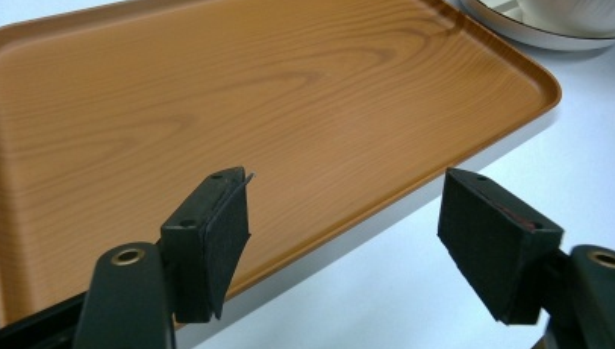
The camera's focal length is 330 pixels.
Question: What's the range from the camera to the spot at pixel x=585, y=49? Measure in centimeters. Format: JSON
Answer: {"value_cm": 28.3}

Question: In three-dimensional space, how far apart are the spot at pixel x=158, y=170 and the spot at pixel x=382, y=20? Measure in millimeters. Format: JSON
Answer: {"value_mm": 243}

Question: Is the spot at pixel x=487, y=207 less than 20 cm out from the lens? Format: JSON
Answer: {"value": true}

